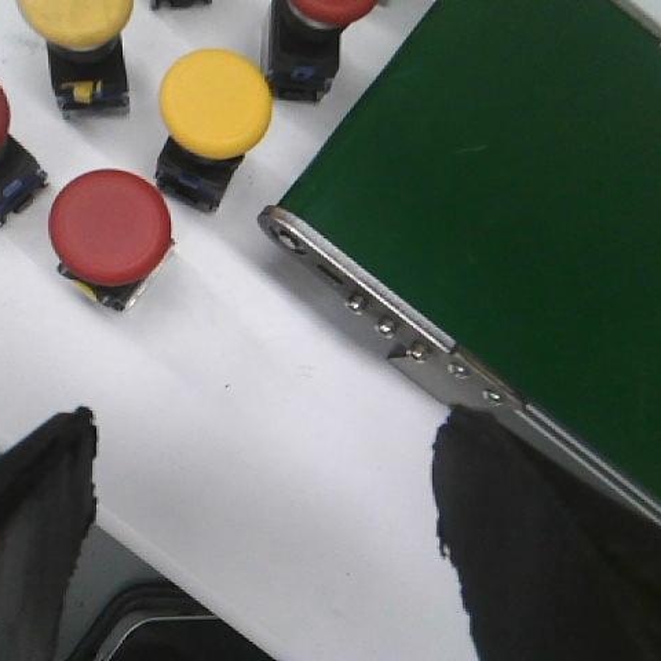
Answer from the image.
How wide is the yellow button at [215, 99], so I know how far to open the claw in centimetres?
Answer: 3.8
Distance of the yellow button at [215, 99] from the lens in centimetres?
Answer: 22.7
